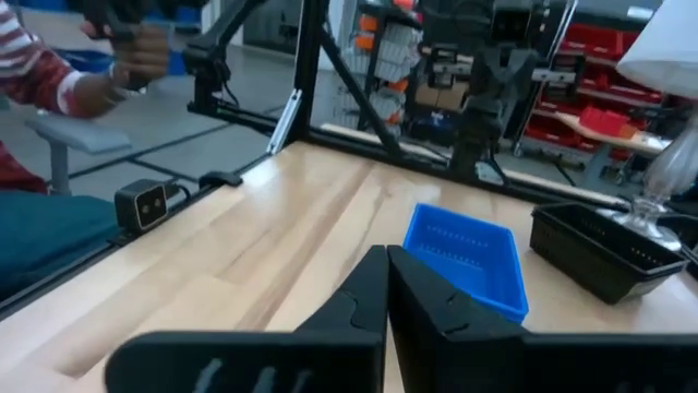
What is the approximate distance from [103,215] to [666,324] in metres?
0.949

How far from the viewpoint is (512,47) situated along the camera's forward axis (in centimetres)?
44.4

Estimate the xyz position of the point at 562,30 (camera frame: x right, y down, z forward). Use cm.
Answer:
(217.6, -172.9, 359.8)

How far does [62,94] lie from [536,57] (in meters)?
0.919

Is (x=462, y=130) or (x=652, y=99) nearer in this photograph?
(x=462, y=130)

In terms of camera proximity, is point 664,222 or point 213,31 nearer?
point 664,222

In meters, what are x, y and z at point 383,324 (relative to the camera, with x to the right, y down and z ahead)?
(0.006, 0.022, 0.061)

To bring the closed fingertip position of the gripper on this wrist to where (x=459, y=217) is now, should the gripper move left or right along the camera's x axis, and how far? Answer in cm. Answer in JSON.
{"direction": "right", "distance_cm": 11.8}

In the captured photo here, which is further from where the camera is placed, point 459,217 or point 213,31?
point 213,31

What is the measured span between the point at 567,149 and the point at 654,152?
216.3cm

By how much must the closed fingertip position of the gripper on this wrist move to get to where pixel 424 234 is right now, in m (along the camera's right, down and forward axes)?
(0.080, 0.026, 0.326)

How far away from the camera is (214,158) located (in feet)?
8.679

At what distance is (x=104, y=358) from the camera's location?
0.258 meters

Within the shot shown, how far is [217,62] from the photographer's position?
30.21 inches

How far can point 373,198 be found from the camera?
0.583m

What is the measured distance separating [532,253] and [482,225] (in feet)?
0.530

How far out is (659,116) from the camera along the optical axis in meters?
2.876

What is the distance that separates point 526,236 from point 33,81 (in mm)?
1002

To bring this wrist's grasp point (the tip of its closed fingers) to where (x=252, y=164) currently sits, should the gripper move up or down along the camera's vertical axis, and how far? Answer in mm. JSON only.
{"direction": "up", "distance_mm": 78}

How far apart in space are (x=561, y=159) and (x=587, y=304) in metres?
4.372

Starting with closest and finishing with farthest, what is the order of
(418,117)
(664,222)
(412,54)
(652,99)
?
(664,222)
(412,54)
(652,99)
(418,117)

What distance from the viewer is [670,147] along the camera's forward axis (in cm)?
52.7

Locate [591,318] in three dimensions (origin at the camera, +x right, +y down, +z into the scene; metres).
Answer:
(0.280, 0.140, 0.406)

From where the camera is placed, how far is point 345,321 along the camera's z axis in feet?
0.198

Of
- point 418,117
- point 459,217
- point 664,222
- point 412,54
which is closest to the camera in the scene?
point 459,217

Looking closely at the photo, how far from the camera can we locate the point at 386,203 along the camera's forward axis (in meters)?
0.575

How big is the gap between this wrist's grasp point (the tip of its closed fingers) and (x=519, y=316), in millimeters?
226
